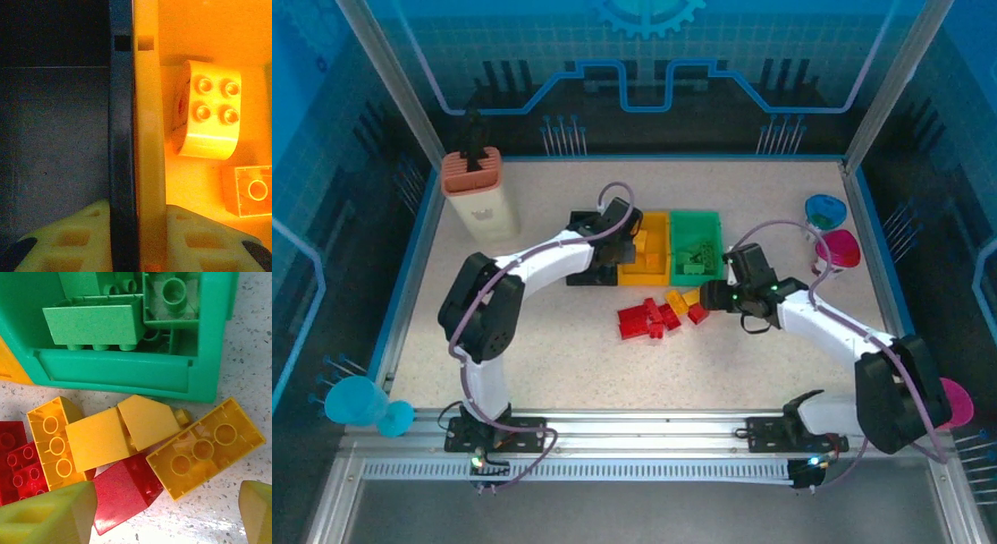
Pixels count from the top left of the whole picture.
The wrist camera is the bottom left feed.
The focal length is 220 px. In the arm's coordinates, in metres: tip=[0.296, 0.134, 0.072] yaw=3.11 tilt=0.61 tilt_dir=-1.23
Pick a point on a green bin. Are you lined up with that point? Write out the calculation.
Green bin: pixel (208, 380)
Going straight down, the gripper lands at: (183, 475)
Error right in the image ≈ 0.017 m
Error up in the image ≈ 0.053 m
Image right, in the arm's axes = (cos(yaw), sin(yaw)) = (cos(3.11), sin(3.11)) = (-1.000, 0.032)
Image up, in the arm's axes = (-sin(yaw), cos(yaw)) = (-0.032, -1.000)
Move = error right × image right + error up × image up = 0.017 × (-1.000, 0.032) + 0.053 × (-0.032, -1.000) = (-0.019, -0.052) m
Goal = tip + move = (0.296, 0.134) + (-0.019, -0.052) = (0.277, 0.082) m
Distance to move = √((-0.019)² + (-0.052)²) = 0.055 m
Lined up (within 0.02 m)? 0.055 ≥ 0.02, so no
